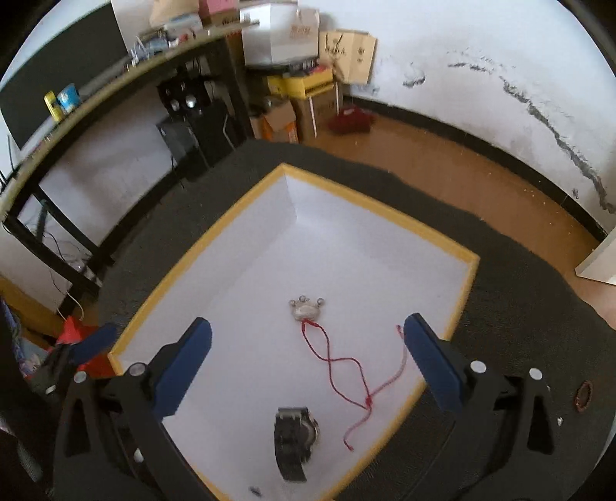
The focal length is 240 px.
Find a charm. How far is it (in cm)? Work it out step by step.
Pixel: (302, 310)
Opposite edges: (291, 307), (319, 308)
Apparent size = √((319 - 291)² + (308 - 307)²) = 28 px
True size ≈ 3.5 cm
Distance = focal length · true size / apparent size = 240 · 3.5 / 28 = 30.0 cm
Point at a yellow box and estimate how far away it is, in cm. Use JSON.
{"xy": [300, 87], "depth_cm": 95.8}
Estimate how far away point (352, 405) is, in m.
0.22
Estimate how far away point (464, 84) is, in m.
0.83
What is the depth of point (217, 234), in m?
0.24
